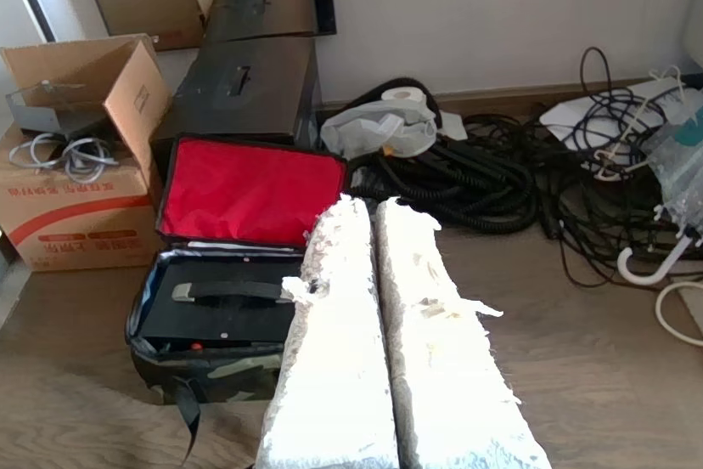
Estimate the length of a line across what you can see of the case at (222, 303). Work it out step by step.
Actual size ≈ 41.9 cm
Endpoints: (197, 400), (264, 144)
Apparent size = √((264 − 197)² + (400 − 144)²) = 265 px
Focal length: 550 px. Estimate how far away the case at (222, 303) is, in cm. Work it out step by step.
Depth = focal length × actual size ÷ apparent size = 550 × 41.9 ÷ 265 = 87.0 cm
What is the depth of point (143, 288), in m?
0.82
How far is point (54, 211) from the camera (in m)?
0.97
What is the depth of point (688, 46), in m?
1.17
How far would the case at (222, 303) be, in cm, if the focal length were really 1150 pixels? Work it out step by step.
Depth = focal length × actual size ÷ apparent size = 1150 × 41.9 ÷ 265 = 181.8 cm
